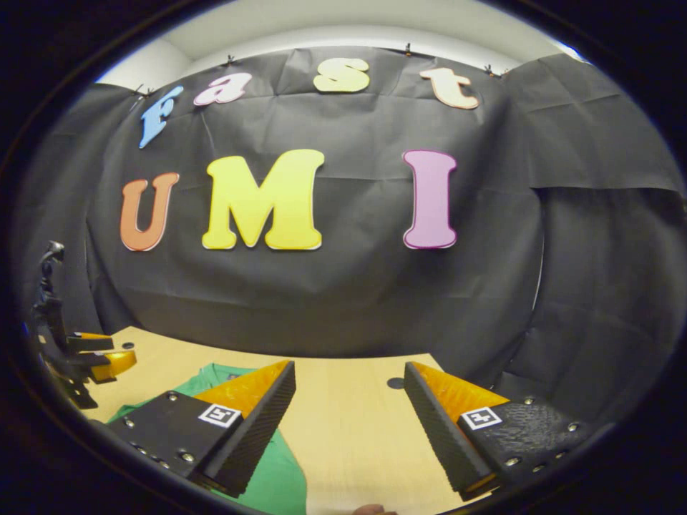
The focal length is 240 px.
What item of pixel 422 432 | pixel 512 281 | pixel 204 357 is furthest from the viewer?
pixel 512 281

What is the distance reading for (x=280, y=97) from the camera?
58.8 cm

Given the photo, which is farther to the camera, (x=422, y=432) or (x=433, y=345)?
(x=433, y=345)

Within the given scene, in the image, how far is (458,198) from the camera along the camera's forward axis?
1.872 feet

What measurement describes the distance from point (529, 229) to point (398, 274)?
49.4 cm

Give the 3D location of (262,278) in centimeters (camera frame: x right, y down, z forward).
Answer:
(-21.4, 6.2, 57.7)

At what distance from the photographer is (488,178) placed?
57.2 centimetres

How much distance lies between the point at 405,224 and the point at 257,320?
49.8 cm

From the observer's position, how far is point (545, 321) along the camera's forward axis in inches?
20.15

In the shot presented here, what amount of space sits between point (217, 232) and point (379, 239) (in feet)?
1.451

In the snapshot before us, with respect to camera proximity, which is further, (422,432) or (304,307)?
(304,307)

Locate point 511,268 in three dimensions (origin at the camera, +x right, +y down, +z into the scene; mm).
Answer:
(522, 36, 579)

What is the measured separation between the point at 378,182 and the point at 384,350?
0.537m

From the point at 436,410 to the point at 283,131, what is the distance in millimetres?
754

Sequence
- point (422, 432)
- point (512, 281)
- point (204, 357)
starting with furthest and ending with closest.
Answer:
point (512, 281) → point (204, 357) → point (422, 432)

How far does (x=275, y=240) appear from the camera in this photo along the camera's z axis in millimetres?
576

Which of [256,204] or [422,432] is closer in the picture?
[422,432]

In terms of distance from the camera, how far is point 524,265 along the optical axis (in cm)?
57.2

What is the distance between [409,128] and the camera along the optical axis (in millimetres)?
592

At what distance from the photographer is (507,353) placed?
60.4cm

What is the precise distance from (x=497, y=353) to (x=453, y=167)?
714 millimetres

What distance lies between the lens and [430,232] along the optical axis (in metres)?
0.573

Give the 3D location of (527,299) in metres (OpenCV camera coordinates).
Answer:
(0.616, 0.156, 0.581)
